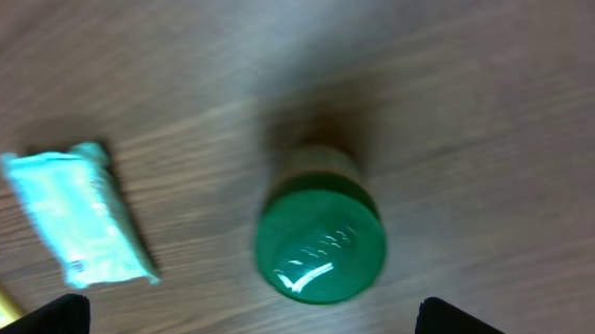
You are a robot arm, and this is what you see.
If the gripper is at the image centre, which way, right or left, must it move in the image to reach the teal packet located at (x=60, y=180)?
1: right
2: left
2
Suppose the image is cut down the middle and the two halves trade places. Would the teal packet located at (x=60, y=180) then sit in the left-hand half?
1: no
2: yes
1
